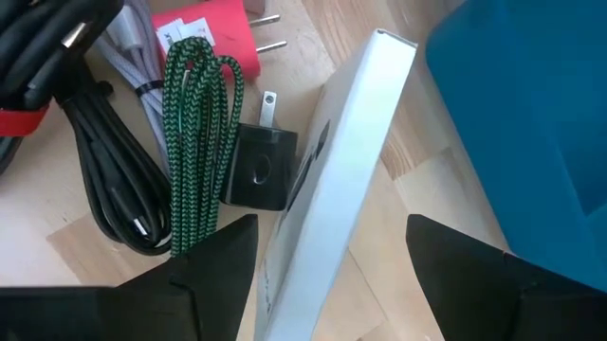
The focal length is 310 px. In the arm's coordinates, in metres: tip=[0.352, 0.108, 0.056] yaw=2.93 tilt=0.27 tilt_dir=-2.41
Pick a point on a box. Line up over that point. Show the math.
Box: at (332, 180)
Spot straight below the gripper: (334, 225)
Error right in the picture: about -0.004 m
Error up in the picture: about 0.019 m
Picture right, in the arm's axes = (cos(yaw), sin(yaw)) = (cos(2.93), sin(2.93)) = (-0.978, 0.210)
Picture up, in the arm's axes = (-sin(yaw), cos(yaw)) = (-0.210, -0.978)
Move = error right * picture right + error up * picture up = -0.004 * (-0.978, 0.210) + 0.019 * (-0.210, -0.978) = (0.000, -0.019) m
Goal = tip + move = (0.352, 0.108) + (0.000, -0.019) = (0.352, 0.089) m
Length of the move = sqrt(0.000^2 + (-0.019)^2) = 0.019 m
Lined up before moving (within 0.02 m)? 0.019 < 0.02, so yes
